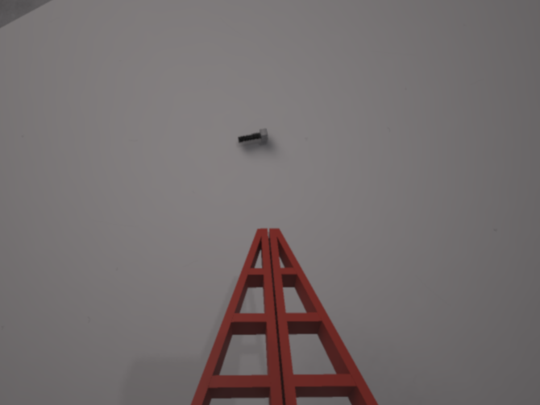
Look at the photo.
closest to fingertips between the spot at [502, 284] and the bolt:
bolt
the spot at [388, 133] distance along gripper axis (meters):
0.107
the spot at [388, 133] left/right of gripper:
right
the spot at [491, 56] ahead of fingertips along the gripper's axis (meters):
0.155
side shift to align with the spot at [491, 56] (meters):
right: 0.191
